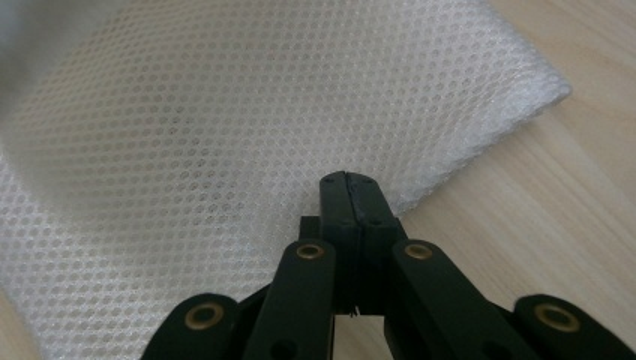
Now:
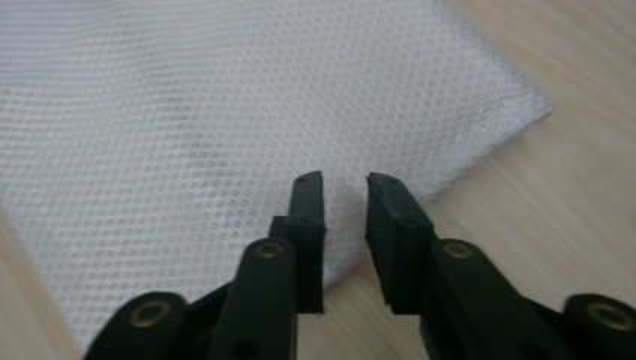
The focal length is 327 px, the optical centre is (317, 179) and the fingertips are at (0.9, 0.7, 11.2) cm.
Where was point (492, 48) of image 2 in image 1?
[591, 59]
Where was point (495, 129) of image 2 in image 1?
[617, 166]
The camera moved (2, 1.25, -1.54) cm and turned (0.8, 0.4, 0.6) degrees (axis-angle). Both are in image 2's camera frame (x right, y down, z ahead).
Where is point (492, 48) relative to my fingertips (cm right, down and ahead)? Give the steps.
Match in image 1: (591, 59)
Lens distortion: small
Without the rotation = (591, 59) rotated by (-0.8, -0.4, -0.6) degrees = (585, 62)
Parallax in x = 585 - 492 = 93 px
Pixels from centre = 585 - 317 = 268 px
Depth = (focal length * move right - pixels from centre * move ahead) / parallax = (327 * 2 - 268 * (-1.54)) / 93 = (654 - (-412.72)) / 93 = 1066.72 / 93 = 11.5 cm
Right of the camera = (x - centre x) * depth / focal length = (492 - 317) * 11.5 / 327 = 6.2 cm
Down from the camera = (y - centre y) * depth / focal length = (48 - 179) * 11.5 / 327 = -4.6 cm
Offset = (right, down, depth) - fingertips = (6.2, -4.6, 11.5) - (0.9, 0.7, 11.2) = (5.3, -5.3, 0.3) cm
Between the fingers? no
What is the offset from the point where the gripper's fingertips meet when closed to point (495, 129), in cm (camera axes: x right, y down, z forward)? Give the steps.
Match in image 1: (617, 166)
Lens distortion: small
Without the rotation = (617, 166) rotated by (-0.8, -0.4, -0.6) degrees = (613, 168)
Parallax in x = 613 - 495 = 118 px
Pixels from centre = 613 - 317 = 296 px
Depth = (focal length * move right - pixels from centre * move ahead) / parallax = (327 * 2 - 296 * (-1.54)) / 118 = (654 - (-455.84)) / 118 = 1109.84 / 118 = 9.4 cm
Right of the camera = (x - centre x) * depth / focal length = (495 - 317) * 9.4 / 327 = 5.1 cm
Down from the camera = (y - centre y) * depth / focal length = (129 - 179) * 9.4 / 327 = -1.4 cm
Offset = (right, down, depth) - fingertips = (5.1, -1.4, 9.4) - (0.9, 0.7, 11.2) = (4.2, -2.1, -1.8) cm
Between the fingers? no
